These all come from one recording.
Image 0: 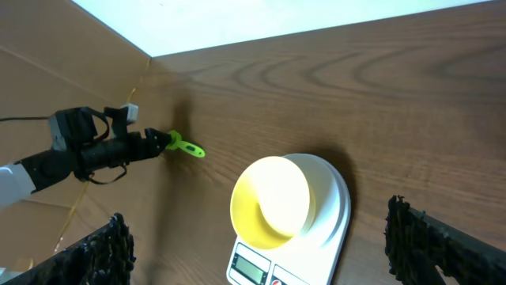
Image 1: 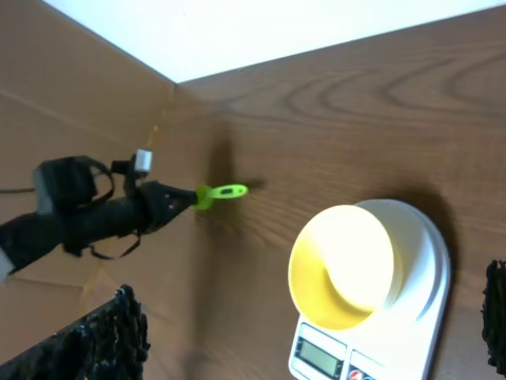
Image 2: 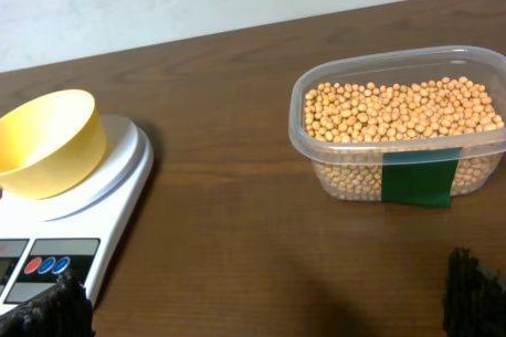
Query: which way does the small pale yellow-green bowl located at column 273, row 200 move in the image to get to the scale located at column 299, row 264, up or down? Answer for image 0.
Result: Down
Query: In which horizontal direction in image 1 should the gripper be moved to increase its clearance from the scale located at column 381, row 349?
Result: Left
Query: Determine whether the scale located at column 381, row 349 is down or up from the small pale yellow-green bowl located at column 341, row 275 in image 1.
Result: Down
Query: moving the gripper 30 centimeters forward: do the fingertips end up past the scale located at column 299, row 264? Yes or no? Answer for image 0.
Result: Yes
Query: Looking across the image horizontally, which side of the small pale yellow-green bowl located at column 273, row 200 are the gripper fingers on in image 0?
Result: Left
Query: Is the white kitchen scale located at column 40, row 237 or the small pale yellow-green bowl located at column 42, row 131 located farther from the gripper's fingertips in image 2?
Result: The small pale yellow-green bowl
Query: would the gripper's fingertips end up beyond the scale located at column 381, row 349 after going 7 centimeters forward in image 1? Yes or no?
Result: No
